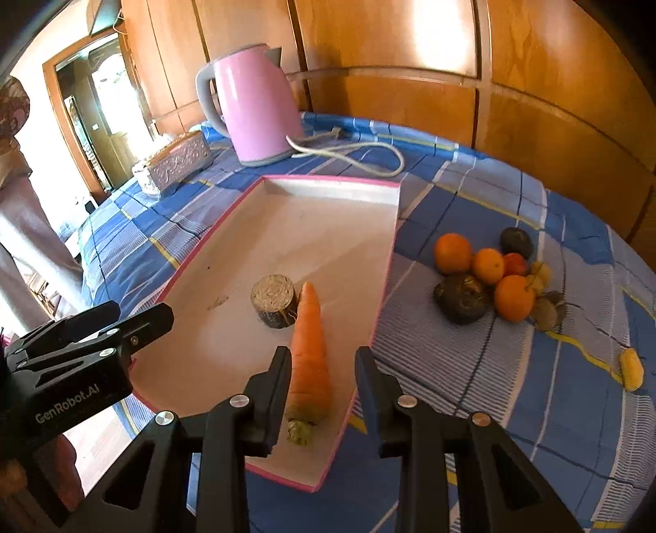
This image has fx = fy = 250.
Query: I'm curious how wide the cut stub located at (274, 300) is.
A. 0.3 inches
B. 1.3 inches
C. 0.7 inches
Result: B
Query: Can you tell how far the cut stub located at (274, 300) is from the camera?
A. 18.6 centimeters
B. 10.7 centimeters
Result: A
